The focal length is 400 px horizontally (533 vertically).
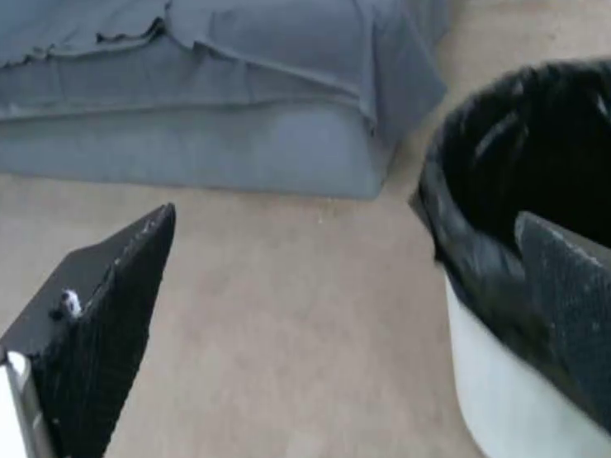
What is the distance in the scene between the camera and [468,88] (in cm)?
92.4

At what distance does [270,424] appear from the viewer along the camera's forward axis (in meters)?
0.556

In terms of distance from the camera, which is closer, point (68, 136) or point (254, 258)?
point (254, 258)

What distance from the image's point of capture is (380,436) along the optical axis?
50.8 centimetres

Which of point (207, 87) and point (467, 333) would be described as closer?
point (467, 333)

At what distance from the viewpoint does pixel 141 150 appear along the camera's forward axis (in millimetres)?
972

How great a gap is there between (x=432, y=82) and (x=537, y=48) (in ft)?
1.552

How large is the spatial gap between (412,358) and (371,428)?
0.314 feet

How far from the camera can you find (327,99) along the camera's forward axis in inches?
27.09

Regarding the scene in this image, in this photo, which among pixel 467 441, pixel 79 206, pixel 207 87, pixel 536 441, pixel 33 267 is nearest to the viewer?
pixel 536 441

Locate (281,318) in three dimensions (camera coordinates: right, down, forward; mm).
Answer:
(-40, 110, 665)

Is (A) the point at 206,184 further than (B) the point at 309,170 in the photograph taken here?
Yes

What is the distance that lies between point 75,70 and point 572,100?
0.904m

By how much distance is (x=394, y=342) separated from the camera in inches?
22.98

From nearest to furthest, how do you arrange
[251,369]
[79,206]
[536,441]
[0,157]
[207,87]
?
[536,441] → [251,369] → [207,87] → [79,206] → [0,157]

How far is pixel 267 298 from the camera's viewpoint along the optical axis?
27.47 inches

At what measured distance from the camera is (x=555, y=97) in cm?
40.7

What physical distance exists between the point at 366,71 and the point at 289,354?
0.344 meters

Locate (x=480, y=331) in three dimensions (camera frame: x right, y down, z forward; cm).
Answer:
(14.5, 6.4, 33.9)

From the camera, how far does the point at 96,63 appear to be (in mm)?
831

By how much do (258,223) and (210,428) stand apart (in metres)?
0.338

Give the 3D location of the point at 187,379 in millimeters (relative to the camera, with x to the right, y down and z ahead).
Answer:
(-186, 178, 637)

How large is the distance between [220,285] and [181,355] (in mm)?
121
